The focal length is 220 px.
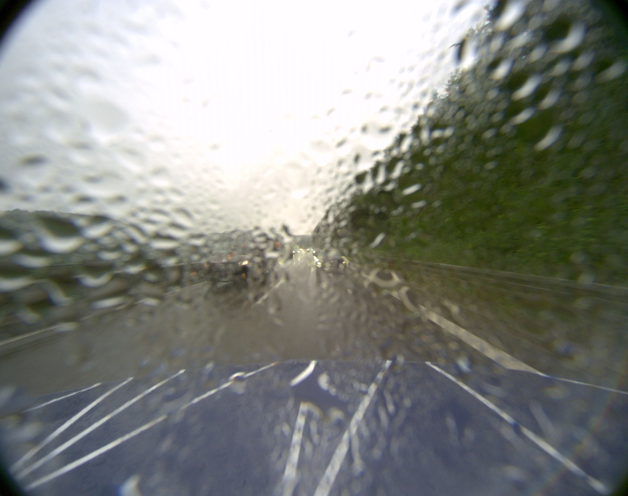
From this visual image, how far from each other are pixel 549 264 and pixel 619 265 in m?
0.98

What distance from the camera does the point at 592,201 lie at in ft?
19.4

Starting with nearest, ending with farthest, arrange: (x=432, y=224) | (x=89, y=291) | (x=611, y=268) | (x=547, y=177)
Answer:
(x=611, y=268) → (x=89, y=291) → (x=547, y=177) → (x=432, y=224)

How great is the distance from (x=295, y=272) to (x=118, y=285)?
8.94 metres

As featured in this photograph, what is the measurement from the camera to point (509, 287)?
4436 mm

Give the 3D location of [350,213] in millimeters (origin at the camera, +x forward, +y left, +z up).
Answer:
(66976, -10663, 11263)

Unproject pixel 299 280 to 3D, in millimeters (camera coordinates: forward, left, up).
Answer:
(11292, 798, -1513)

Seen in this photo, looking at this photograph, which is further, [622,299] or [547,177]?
[547,177]

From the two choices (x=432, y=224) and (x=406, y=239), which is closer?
(x=432, y=224)

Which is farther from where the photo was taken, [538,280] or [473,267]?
[473,267]

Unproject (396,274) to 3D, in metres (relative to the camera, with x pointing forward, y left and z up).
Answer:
(10.14, -3.71, -1.11)

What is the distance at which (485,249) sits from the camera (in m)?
8.16

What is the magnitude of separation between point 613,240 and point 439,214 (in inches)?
387

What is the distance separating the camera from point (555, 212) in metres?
6.28

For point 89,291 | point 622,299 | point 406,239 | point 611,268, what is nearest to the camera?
point 622,299

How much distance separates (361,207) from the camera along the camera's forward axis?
6172 centimetres

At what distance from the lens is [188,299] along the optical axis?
7681 millimetres

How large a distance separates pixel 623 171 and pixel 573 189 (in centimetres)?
182

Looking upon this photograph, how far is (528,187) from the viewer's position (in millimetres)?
9585

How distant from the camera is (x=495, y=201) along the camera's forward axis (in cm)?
1029

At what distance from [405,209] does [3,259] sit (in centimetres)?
5178

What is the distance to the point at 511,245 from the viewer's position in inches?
327

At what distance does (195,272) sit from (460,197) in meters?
16.8
